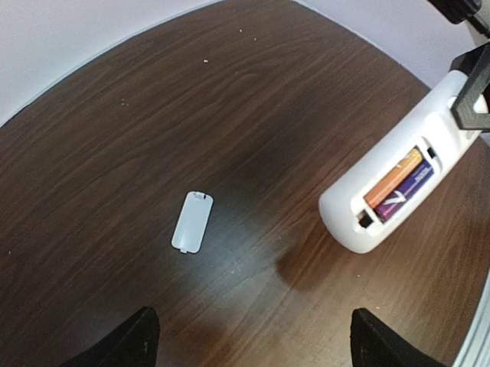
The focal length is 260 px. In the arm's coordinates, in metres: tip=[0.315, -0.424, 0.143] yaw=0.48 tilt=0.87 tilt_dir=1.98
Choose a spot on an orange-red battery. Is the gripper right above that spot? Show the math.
Orange-red battery: pixel (412, 160)
Where the gripper would land: (241, 314)
Gap right in the image ~ 0.087 m
Gap up in the image ~ 0.076 m
Image right, in the arm's axes = (cos(yaw), sin(yaw)) = (cos(0.48), sin(0.48)) = (0.887, 0.462)
Image up, in the arm's axes = (-sin(yaw), cos(yaw)) = (-0.462, 0.887)
Move = gap right * image right + gap up * image up = 0.087 * (0.887, 0.462) + 0.076 * (-0.462, 0.887) = (0.042, 0.108) m
Target = tip + move = (0.315, -0.424) + (0.042, 0.108) = (0.357, -0.316) m
Distance to move = sqrt(0.042**2 + 0.108**2) = 0.116 m
Lined up (within 0.02 m)? 0.116 >= 0.02, so no
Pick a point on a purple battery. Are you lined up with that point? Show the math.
Purple battery: pixel (412, 183)
Where the gripper would land: (241, 314)
Gap right in the image ~ 0.086 m
Gap up in the image ~ 0.064 m
Image right, in the arm's axes = (cos(yaw), sin(yaw)) = (cos(0.48), sin(0.48)) = (0.887, 0.462)
Image up, in the arm's axes = (-sin(yaw), cos(yaw)) = (-0.462, 0.887)
Move = gap right * image right + gap up * image up = 0.086 * (0.887, 0.462) + 0.064 * (-0.462, 0.887) = (0.047, 0.097) m
Target = tip + move = (0.315, -0.424) + (0.047, 0.097) = (0.362, -0.327) m
Distance to move = sqrt(0.047**2 + 0.097**2) = 0.108 m
Lined up (within 0.02 m)? 0.108 >= 0.02, so no
